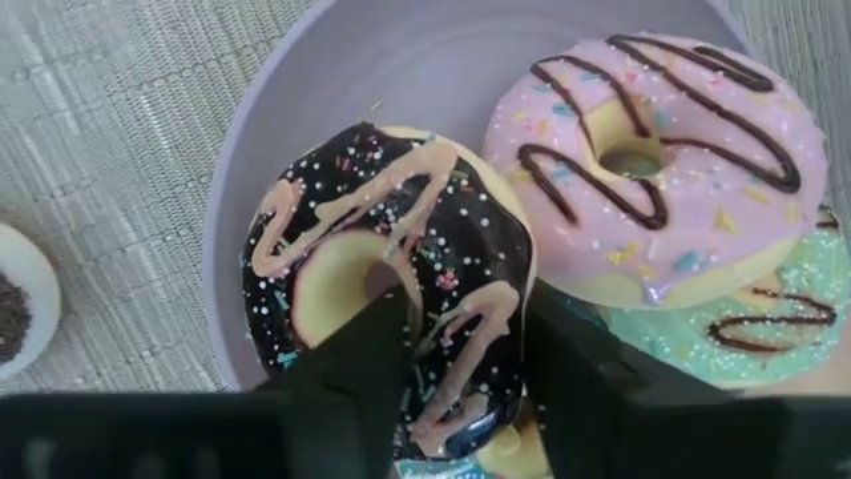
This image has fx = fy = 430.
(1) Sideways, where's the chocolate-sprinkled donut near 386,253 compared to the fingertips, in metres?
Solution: It comes to 0.019 m left.
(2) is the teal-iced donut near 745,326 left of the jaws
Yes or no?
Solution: No
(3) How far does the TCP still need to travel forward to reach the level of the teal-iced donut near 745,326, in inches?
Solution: 0.3 in along the approach axis.
